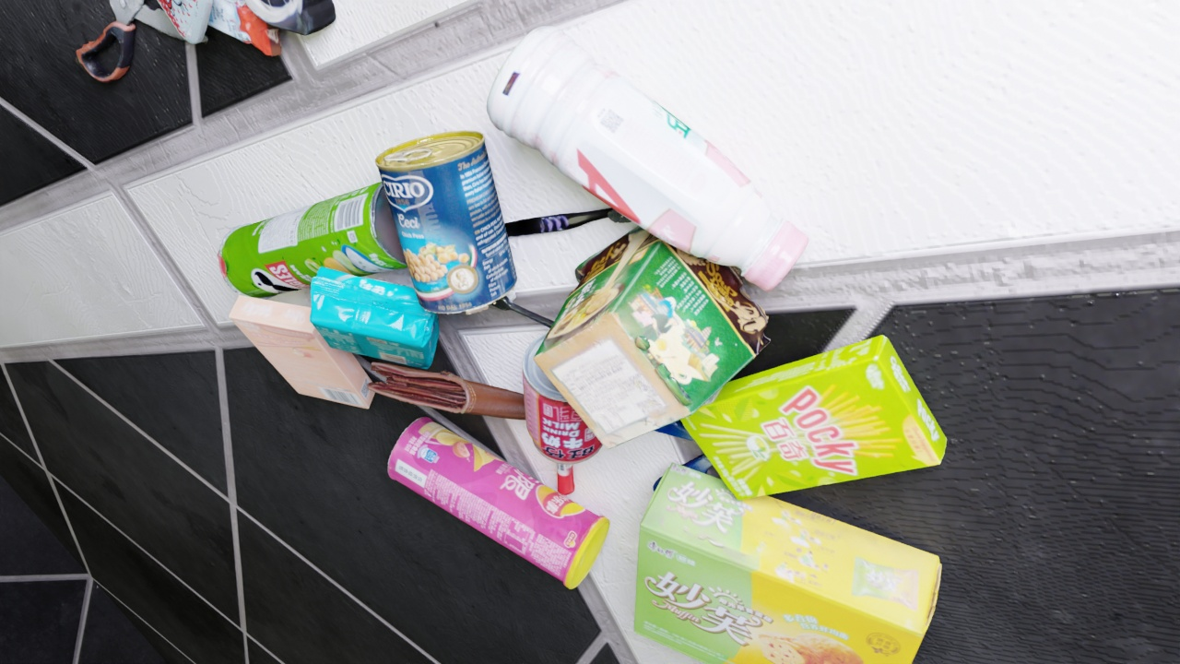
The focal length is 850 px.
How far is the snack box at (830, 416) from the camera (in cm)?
56.3
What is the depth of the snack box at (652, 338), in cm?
54.2
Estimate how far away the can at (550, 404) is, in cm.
63.8
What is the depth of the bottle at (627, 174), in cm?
49.0
